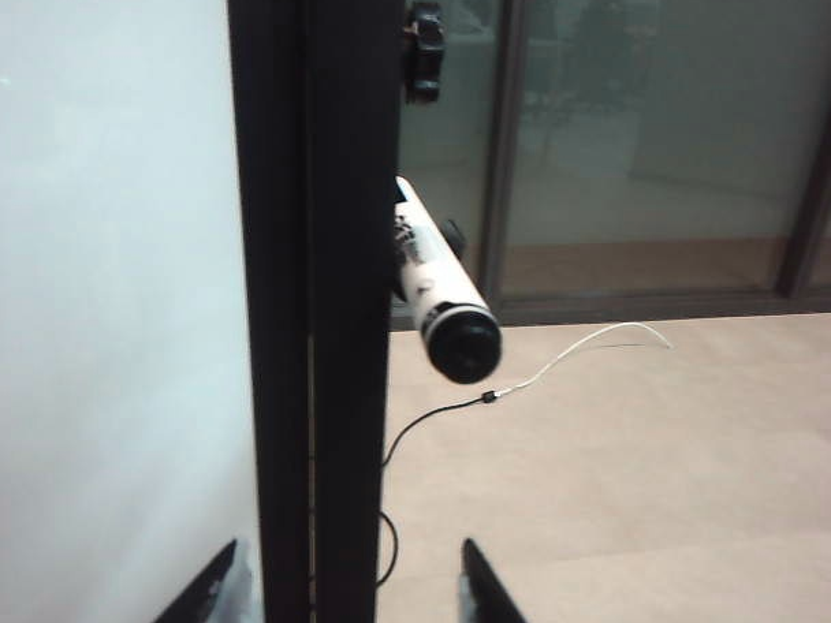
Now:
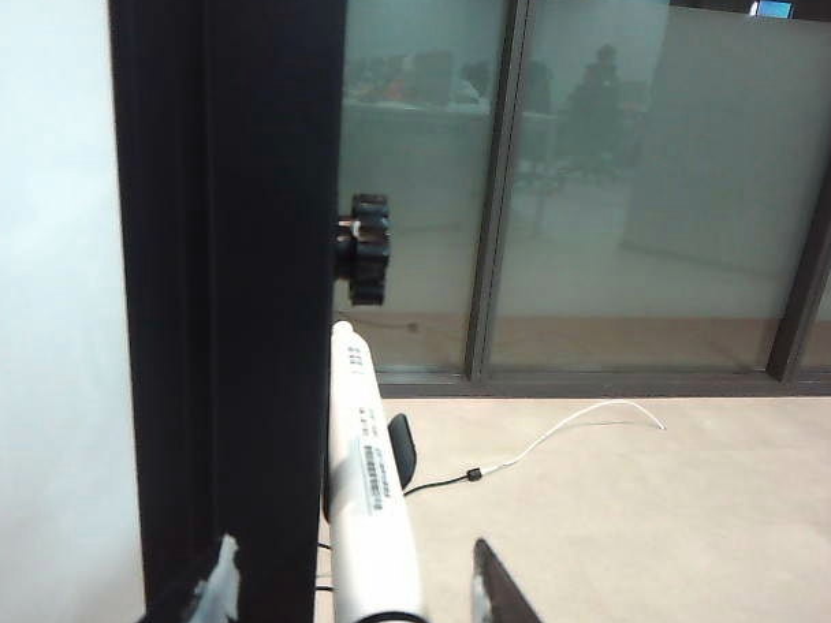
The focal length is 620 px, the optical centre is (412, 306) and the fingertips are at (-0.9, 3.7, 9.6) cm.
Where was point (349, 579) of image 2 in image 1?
[425, 293]
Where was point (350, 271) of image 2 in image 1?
[410, 69]
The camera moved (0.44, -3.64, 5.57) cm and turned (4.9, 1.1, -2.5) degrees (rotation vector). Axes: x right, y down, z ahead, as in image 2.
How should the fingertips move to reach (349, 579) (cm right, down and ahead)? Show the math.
In image 1: (425, 293)
Lens distortion: small
Without the rotation = (425, 293) rotated by (-4.9, -1.1, 2.5) degrees = (413, 346)
Shift in y = 346 - 579 = -233 px
Pixels from centre = 346 - 306 = 40 px
Depth = (focal length × move down - pixels from centre × move ahead) / shift = (620 × (-3.64) - 40 × 5.57) / (-233) = (-2256.8 - 222.8) / (-233) = -2479.6 / (-233) = 10.6 cm
Right of the camera = (x - centre x) × depth / focal length = (349 - 412) × 10.6 / 620 = -1.1 cm
Down from the camera = (y - centre y) × depth / focal length = (579 - 306) × 10.6 / 620 = 4.7 cm
Offset = (right, down, depth) - fingertips = (-1.1, 4.7, 10.6) - (-0.9, 3.7, 9.6) = (-0.2, 1.0, 1.0) cm
Would the fingertips close on that exact spot? maybe
